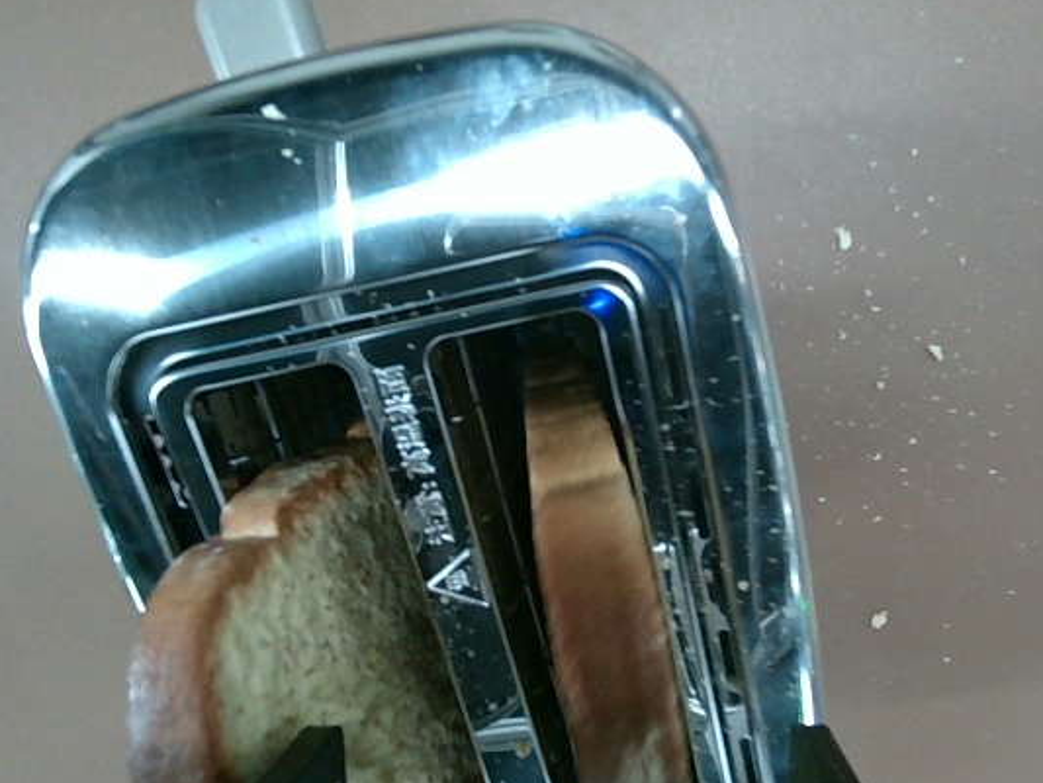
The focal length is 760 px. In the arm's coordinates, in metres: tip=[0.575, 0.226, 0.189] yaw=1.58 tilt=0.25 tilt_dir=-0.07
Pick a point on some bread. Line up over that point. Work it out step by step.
Bread: pixel (595, 564)
Going straight down, the gripper lands at: (602, 449)
Offset right in the picture ≈ 0.008 m
Offset up in the picture ≈ 0.052 m (measured parallel to the ground, though from here the point appears below the landing spot)
Picture right, in the arm's axes = (cos(yaw), sin(yaw)) = (cos(1.58), sin(1.58)) = (-0.009, 1.000)
Picture up, in the arm's axes = (-sin(yaw), cos(yaw)) = (-1.000, -0.009)
Move = offset right × picture right + offset up × picture up = 0.008 × (-0.009, 1.000) + 0.052 × (-1.000, -0.009) = (-0.052, 0.008) m
New position = tip + move = (0.575, 0.226) + (-0.052, 0.008) = (0.523, 0.234) m
Length of the move = √((-0.052)² + 0.008²) = 0.053 m
Lined up to begin with (within 0.02 m)? 0.053 ≥ 0.02, so no
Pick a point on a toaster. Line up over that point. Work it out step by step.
Toaster: pixel (294, 251)
Going straight down, the gripper lands at: (602, 449)
Offset right in the picture ≈ -0.050 m
Offset up in the picture ≈ 0.102 m
Picture right, in the arm's axes = (cos(yaw), sin(yaw)) = (cos(1.58), sin(1.58)) = (-0.009, 1.000)
Picture up, in the arm's axes = (-sin(yaw), cos(yaw)) = (-1.000, -0.009)
Move = offset right × picture right + offset up × picture up = -0.050 × (-0.009, 1.000) + 0.102 × (-1.000, -0.009) = (-0.102, -0.051) m
New position = tip + move = (0.575, 0.226) + (-0.102, -0.051) = (0.473, 0.175) m
Length of the move = √((-0.102)² + (-0.051)²) = 0.114 m
Lined up to begin with (within 0.02 m)? 0.114 ≥ 0.02, so no
